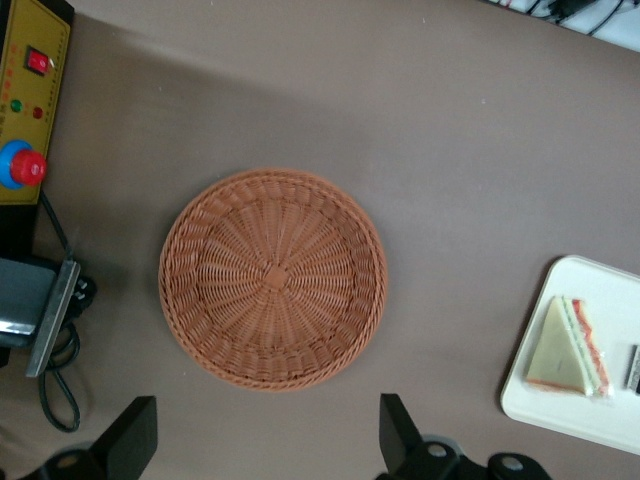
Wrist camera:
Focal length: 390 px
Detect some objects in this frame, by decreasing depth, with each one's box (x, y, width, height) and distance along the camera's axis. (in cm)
- white rectangular tray: [501, 256, 139, 199]; 58.9 cm
- round brown wicker basket: [159, 169, 228, 222]; 54.5 cm
- wrapped sandwich: [526, 296, 86, 101]; 53.6 cm
- yellow control box: [0, 0, 73, 206]; 44.6 cm

